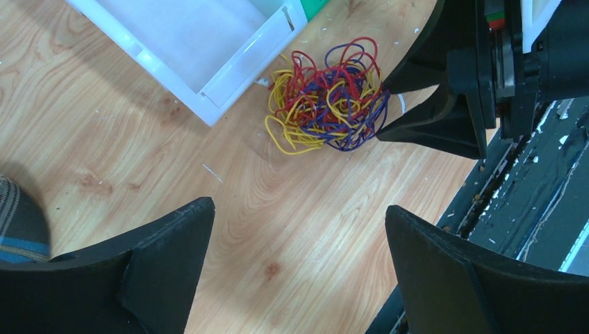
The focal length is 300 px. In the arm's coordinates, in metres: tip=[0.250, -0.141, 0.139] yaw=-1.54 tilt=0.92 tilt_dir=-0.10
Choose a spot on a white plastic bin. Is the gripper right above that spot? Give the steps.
White plastic bin: pixel (205, 44)
Going straight down, the gripper lands at: (276, 194)
Gap right in the picture ≈ -0.067 m
Gap up in the picture ≈ 0.130 m
Picture right, in the arm's axes = (cos(yaw), sin(yaw)) = (cos(-1.54), sin(-1.54)) = (0.031, -1.000)
Picture up, in the arm's axes = (-sin(yaw), cos(yaw)) = (1.000, 0.031)
Move = gap right × picture right + gap up × picture up = -0.067 × (0.031, -1.000) + 0.130 × (1.000, 0.031) = (0.128, 0.071) m
Goal = tip + move = (0.250, -0.141) + (0.128, 0.071) = (0.378, -0.070) m
Distance to move = √(0.128² + 0.071²) = 0.146 m
Lined up (within 0.02 m)? 0.146 ≥ 0.02, so no
